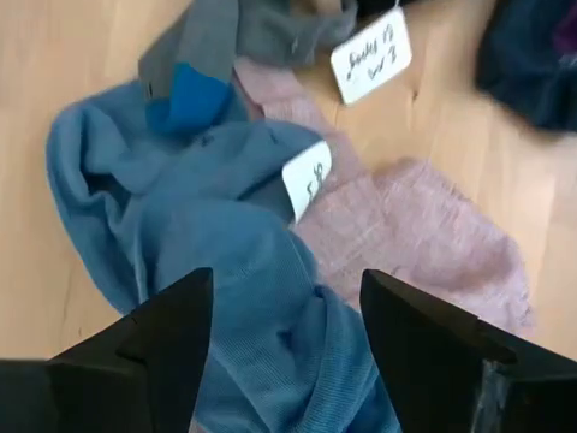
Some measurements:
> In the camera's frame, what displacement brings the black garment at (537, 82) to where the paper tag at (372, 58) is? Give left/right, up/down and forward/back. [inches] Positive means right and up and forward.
-3.9, 0.6, 0.1
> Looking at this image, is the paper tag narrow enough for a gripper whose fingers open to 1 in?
no
